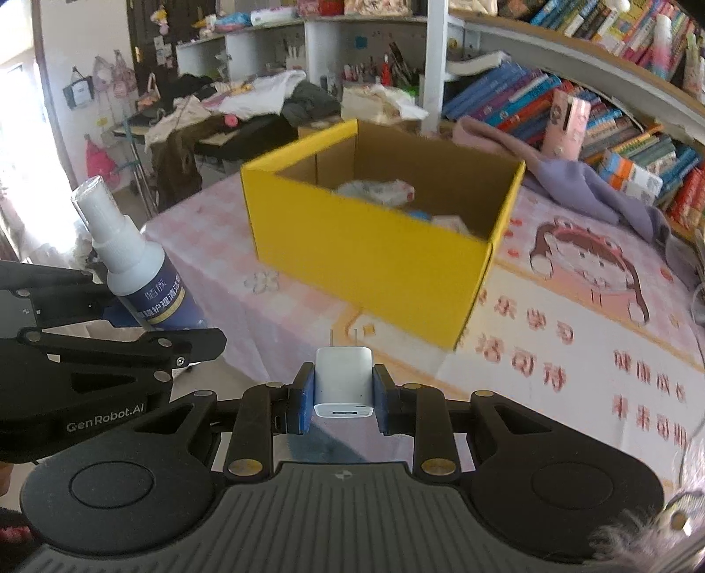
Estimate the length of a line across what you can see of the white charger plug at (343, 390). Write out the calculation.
True size ~ 3.1 cm
Opposite edges: (343, 346), (343, 418)
Apparent size = 418 - 346 = 72 px
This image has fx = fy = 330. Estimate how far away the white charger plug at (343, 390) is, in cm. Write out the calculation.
Distance = focal length * true size / apparent size = 330 * 3.1 / 72 = 14.2 cm
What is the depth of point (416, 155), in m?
0.395
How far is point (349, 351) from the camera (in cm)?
14.0
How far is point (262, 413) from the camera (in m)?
0.079
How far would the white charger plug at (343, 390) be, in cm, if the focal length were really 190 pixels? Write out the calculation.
Distance = focal length * true size / apparent size = 190 * 3.1 / 72 = 8.2 cm
